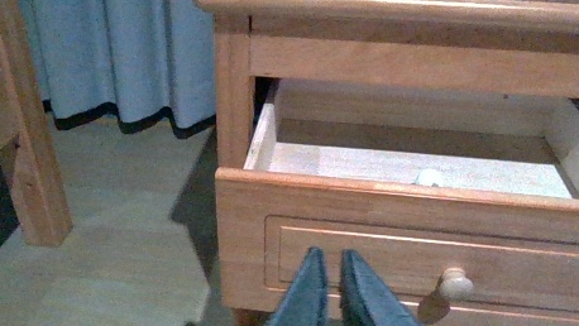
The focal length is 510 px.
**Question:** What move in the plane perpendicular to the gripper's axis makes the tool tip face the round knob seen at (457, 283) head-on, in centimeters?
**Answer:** 12.3 centimeters right, 20.1 centimeters down

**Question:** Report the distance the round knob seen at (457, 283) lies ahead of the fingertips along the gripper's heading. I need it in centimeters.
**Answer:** approximately 20.5 centimeters

